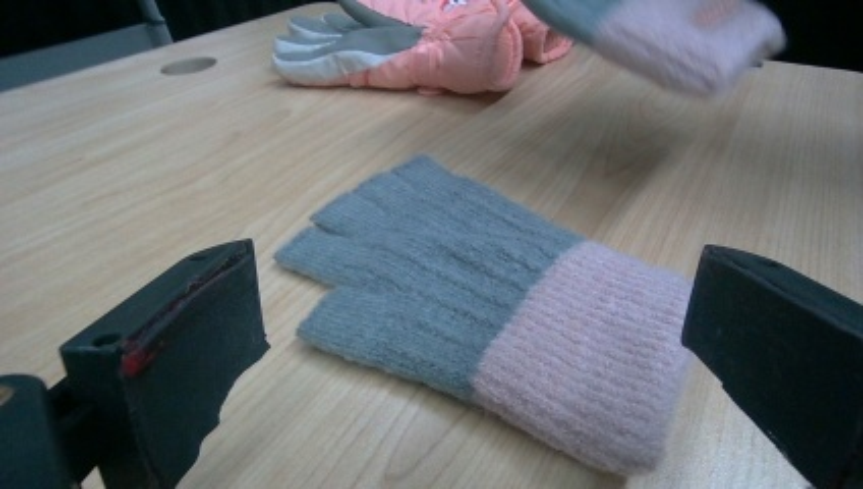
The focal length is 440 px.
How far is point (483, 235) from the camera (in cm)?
18.5
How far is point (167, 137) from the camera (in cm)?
29.5
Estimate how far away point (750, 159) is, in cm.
24.4
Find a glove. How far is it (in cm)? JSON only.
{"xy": [489, 306], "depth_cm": 15.4}
